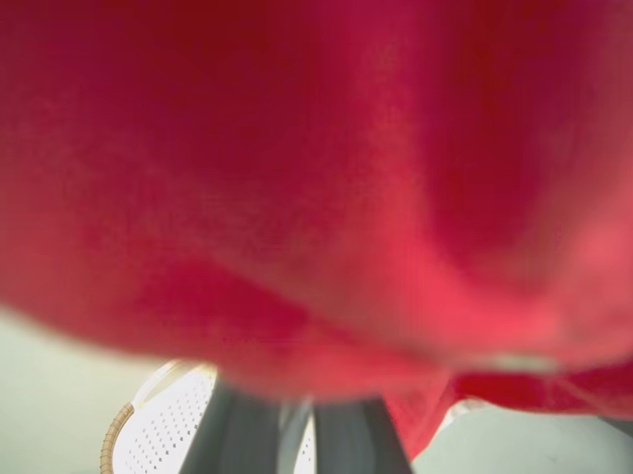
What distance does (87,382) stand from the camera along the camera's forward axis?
506 millimetres

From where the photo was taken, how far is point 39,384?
492mm

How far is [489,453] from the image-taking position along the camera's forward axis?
52.5 centimetres

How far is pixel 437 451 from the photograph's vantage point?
518 millimetres

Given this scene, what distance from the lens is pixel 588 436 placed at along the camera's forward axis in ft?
1.877

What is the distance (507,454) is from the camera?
52.6cm

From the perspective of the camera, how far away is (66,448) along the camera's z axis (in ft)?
1.420

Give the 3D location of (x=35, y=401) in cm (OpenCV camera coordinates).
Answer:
(-44.1, 26.1, 47.0)

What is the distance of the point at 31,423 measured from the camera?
0.445 m

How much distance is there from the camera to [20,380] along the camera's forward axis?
48.8cm
